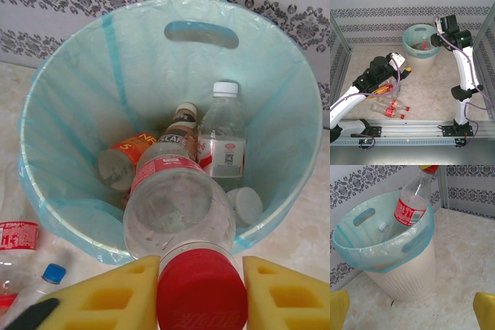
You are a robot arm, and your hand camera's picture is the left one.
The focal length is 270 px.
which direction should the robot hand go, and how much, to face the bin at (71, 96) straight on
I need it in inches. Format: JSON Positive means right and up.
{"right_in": -5.4, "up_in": 0.6}
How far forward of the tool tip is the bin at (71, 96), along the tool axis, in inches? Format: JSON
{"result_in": 8.8}
